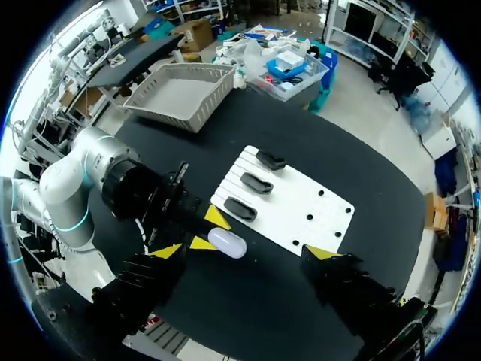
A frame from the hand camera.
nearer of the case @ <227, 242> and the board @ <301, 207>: the case
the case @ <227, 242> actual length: 50 mm
